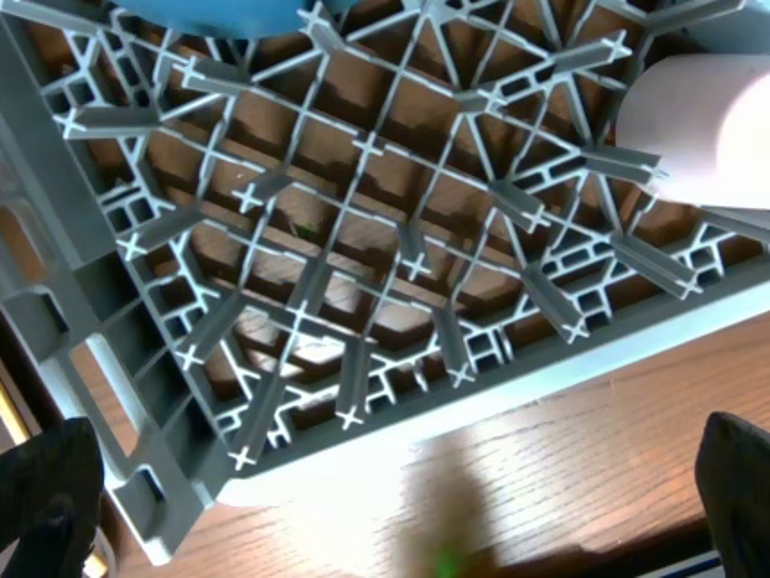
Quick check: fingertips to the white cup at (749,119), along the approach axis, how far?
15 cm.
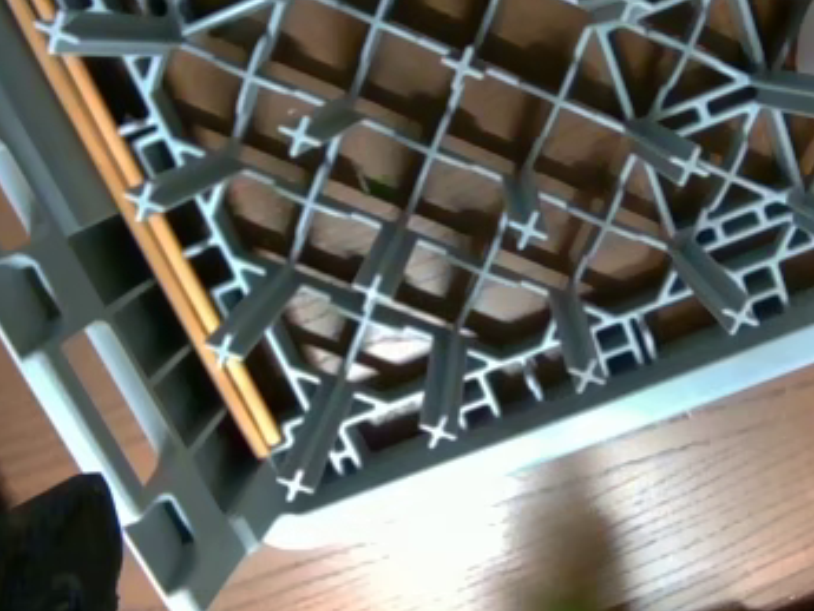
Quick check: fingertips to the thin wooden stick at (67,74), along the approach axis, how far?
22 cm.
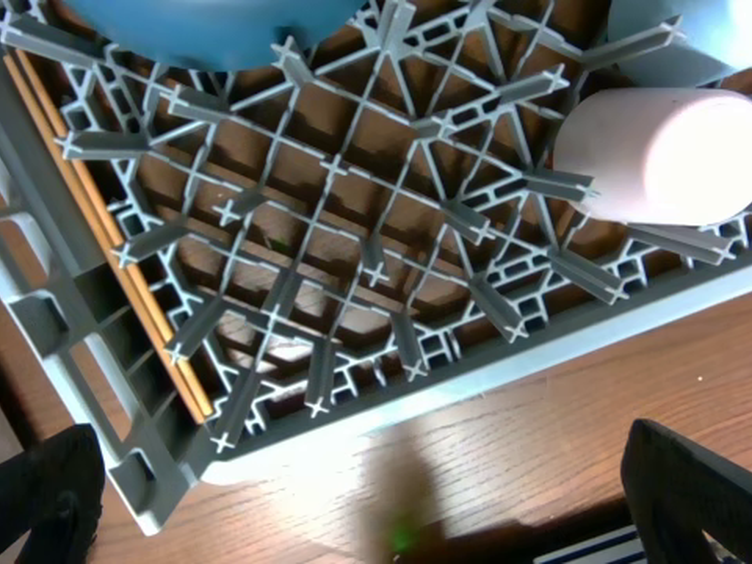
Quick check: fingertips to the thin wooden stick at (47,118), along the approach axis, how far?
23 cm.
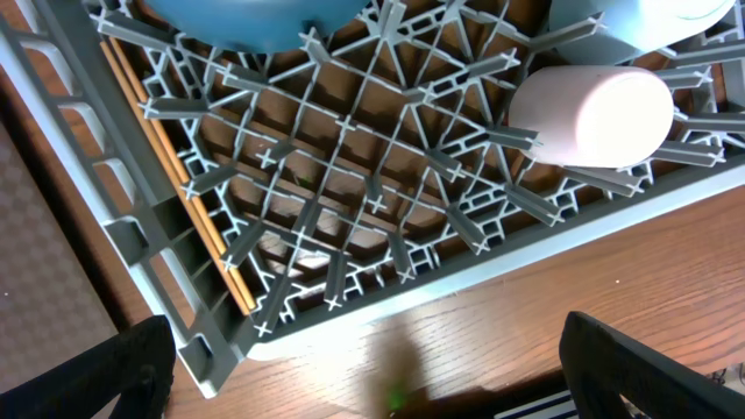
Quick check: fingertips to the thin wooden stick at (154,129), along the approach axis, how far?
22 cm.
